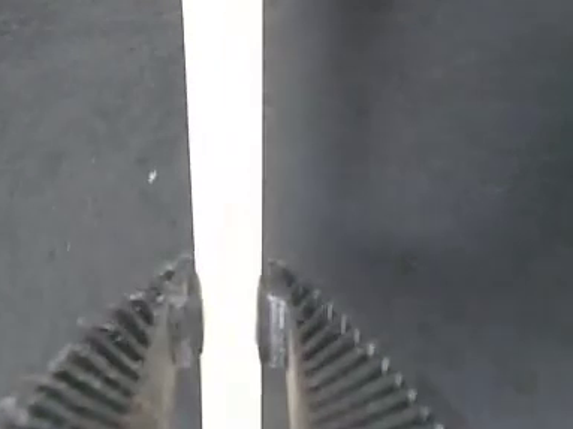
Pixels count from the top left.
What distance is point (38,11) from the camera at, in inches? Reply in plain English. Point (38,11) has a depth from the camera of 5.6 inches.
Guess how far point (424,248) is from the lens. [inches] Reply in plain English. The range from the camera to point (424,248) is 6.9 inches.
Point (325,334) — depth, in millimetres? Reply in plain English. From where the picture was taken, point (325,334) is about 111 millimetres away.
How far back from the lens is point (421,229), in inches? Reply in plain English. The camera is separated from point (421,229) by 6.8 inches.
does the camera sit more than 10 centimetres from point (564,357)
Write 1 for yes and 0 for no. 1
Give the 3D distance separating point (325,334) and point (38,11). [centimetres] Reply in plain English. The distance from point (325,334) to point (38,11) is 9.1 centimetres.
